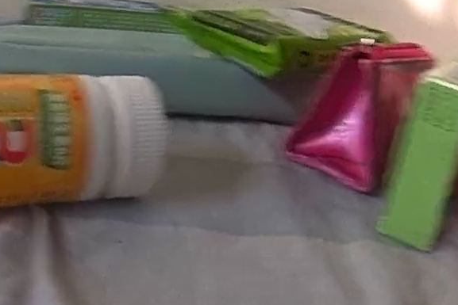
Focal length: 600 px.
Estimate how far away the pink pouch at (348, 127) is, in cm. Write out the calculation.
True size ≈ 7.4 cm
Opposite edges: (329, 174), (383, 44)
Size in the image = sqrt((383 - 329)^2 + (174 - 44)^2) = 141 px
Depth = focal length * true size / size in the image = 600 * 7.4 / 141 = 31.5 cm
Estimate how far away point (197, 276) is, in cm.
21.8
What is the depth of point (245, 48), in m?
0.305
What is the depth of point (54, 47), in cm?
29.0
